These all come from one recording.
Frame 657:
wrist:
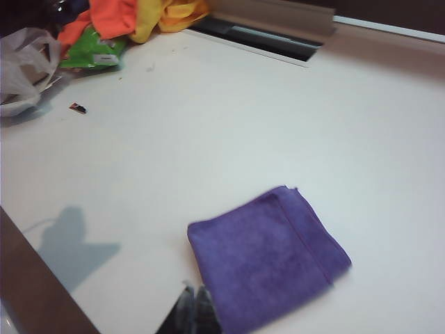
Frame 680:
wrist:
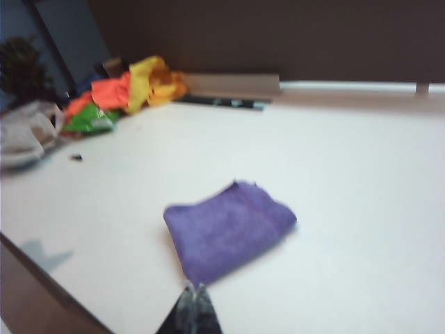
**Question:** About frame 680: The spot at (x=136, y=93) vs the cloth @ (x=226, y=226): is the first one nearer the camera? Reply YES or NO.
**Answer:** NO

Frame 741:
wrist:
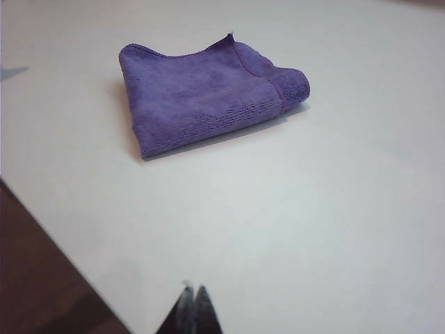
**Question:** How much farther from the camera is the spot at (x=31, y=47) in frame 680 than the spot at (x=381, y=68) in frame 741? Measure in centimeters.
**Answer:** 60 centimetres

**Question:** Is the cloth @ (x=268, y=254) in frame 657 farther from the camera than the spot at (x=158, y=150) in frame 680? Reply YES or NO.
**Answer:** NO

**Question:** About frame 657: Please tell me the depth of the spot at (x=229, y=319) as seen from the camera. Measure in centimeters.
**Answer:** about 35 centimetres

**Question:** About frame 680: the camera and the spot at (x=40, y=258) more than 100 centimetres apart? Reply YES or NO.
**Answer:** NO

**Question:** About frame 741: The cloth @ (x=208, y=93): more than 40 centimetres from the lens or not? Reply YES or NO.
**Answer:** NO

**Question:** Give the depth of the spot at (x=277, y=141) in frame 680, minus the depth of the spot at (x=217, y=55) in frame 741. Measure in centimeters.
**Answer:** 28 centimetres

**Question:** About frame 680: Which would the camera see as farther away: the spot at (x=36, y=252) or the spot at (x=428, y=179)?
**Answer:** the spot at (x=36, y=252)

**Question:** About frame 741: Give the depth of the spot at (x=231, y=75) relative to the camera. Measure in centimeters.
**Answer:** about 34 centimetres

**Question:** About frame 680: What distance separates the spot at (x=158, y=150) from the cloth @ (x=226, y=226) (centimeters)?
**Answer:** about 35 centimetres

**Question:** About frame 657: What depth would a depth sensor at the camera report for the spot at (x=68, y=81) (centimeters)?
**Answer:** about 78 centimetres

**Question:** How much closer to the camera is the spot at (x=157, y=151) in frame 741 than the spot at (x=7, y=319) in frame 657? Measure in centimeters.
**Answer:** 17 centimetres

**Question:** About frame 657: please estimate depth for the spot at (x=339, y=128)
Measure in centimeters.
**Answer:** about 50 centimetres

